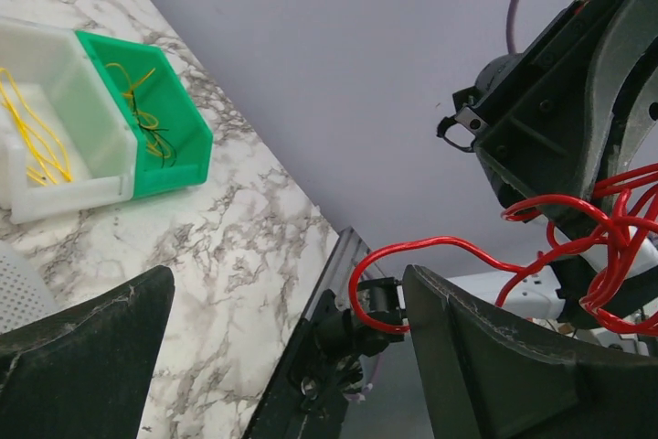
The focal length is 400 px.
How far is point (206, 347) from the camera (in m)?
0.448
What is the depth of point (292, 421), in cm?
48.8
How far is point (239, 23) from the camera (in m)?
0.719
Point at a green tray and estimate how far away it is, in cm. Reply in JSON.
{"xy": [175, 173], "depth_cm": 48.3}
